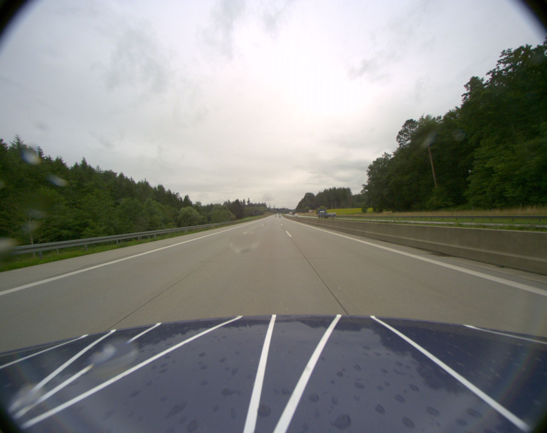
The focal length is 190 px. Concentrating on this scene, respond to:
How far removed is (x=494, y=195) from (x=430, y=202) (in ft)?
92.7

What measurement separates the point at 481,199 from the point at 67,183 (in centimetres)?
8737

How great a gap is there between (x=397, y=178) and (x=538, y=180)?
40.3 metres

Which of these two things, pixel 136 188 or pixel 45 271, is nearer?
pixel 45 271

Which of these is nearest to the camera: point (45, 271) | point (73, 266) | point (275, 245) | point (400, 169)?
point (45, 271)

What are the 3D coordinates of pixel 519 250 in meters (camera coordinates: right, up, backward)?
(6.19, -0.80, -4.85)

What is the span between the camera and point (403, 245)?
914 cm

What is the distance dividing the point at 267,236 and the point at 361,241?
24.1ft

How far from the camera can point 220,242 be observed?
43.0 ft

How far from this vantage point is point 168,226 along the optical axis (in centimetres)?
6132

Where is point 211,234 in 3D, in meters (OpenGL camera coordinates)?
(-6.66, -1.64, -20.40)

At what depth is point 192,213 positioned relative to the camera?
7333 cm

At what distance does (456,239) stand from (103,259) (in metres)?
14.1

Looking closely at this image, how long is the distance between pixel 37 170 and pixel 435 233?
71468mm

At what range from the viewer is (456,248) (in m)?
6.50

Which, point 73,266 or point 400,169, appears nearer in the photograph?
point 73,266

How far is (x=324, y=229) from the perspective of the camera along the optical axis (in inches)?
855

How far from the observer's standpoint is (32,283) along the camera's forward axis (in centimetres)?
558

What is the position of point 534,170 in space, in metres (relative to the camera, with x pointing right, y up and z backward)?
(35.82, 6.58, -26.50)

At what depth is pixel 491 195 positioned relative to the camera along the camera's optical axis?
3138 centimetres

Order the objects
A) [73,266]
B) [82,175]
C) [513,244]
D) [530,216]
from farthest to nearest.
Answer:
1. [82,175]
2. [530,216]
3. [73,266]
4. [513,244]

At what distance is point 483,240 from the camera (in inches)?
224

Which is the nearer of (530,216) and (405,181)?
(530,216)
